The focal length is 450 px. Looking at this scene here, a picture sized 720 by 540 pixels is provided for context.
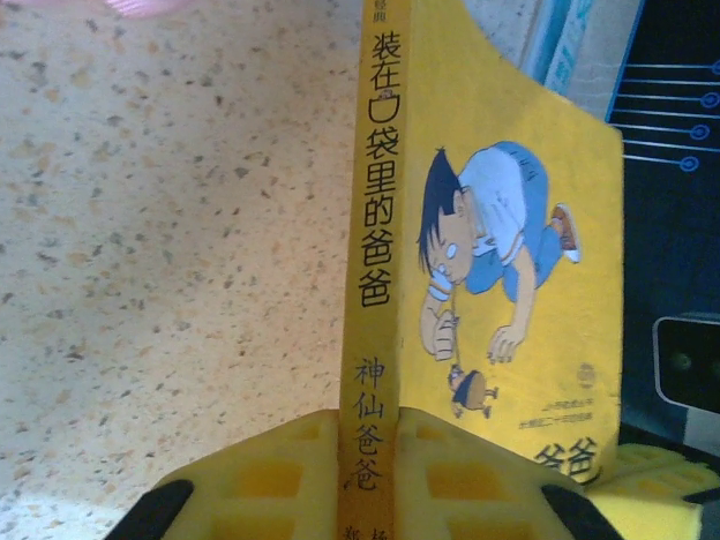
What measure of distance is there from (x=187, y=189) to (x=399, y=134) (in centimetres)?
6.3

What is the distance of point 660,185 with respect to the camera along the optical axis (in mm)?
537

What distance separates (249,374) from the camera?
0.524ft

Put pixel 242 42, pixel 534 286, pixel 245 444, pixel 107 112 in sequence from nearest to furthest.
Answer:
1. pixel 245 444
2. pixel 107 112
3. pixel 242 42
4. pixel 534 286

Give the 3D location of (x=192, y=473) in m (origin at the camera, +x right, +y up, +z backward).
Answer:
(-0.025, -0.030, -0.065)

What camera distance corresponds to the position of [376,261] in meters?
0.09

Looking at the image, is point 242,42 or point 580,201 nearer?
point 242,42

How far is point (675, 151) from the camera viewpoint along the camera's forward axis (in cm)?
53.0

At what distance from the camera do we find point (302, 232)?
16.1 centimetres

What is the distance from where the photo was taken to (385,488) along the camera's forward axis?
80 millimetres

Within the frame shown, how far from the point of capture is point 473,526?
0.188 feet

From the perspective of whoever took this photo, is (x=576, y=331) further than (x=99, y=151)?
Yes

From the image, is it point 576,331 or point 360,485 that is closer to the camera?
point 360,485

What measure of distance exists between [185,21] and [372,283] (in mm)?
80

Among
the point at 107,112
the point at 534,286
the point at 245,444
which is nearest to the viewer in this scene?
the point at 245,444

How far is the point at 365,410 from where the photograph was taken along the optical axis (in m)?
0.08

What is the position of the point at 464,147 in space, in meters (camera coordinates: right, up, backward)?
(0.031, 0.036, -0.133)

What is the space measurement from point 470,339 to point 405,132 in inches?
2.86

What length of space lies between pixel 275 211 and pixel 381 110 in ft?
0.22

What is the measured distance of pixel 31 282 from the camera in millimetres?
97

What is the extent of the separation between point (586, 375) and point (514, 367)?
0.04 meters

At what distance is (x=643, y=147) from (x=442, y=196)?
0.55 meters

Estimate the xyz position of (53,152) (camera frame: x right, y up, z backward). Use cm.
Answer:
(-6.5, 2.5, -9.4)
